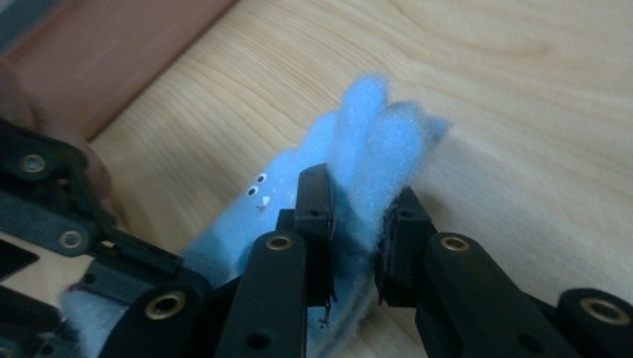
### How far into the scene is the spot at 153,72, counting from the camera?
25.1 cm

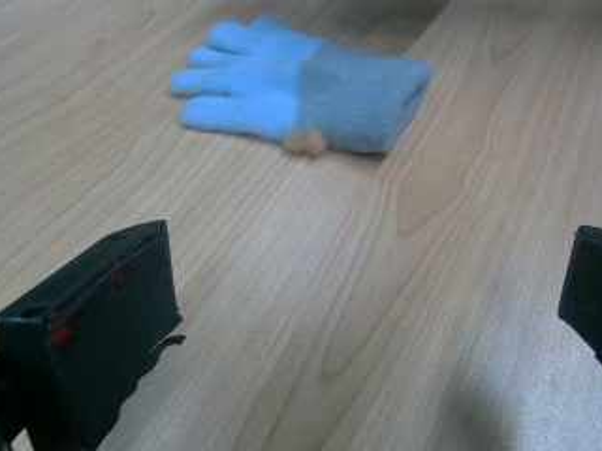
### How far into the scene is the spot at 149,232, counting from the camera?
7.7 cm

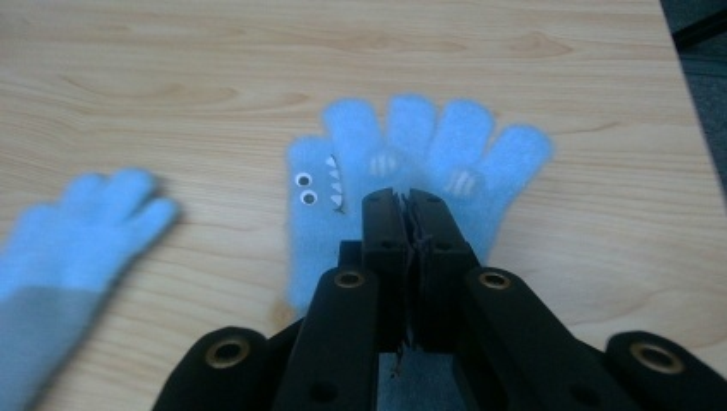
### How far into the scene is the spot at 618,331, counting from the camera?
15.5 cm

